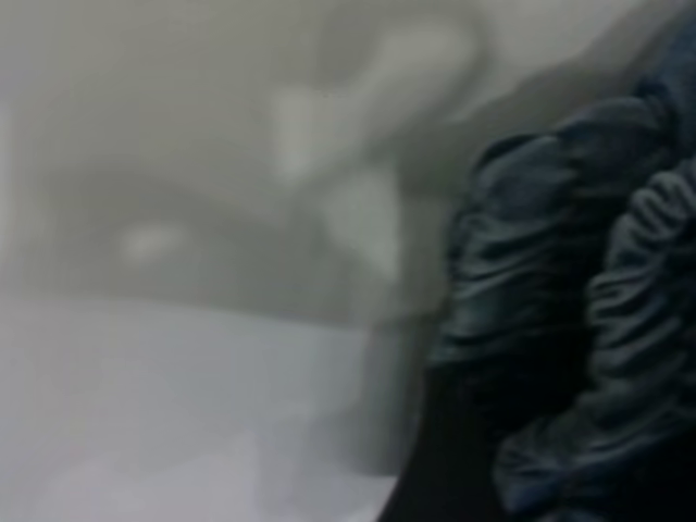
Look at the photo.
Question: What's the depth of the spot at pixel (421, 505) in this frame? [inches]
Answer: 3.2 in

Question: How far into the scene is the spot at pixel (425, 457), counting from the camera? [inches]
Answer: 3.7 in

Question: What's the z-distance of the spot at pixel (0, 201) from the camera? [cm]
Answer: 11.8 cm

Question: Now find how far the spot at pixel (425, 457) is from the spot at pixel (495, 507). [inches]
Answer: 0.6 in

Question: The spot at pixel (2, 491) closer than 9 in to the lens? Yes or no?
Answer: yes

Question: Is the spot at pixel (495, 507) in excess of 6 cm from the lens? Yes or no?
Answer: yes

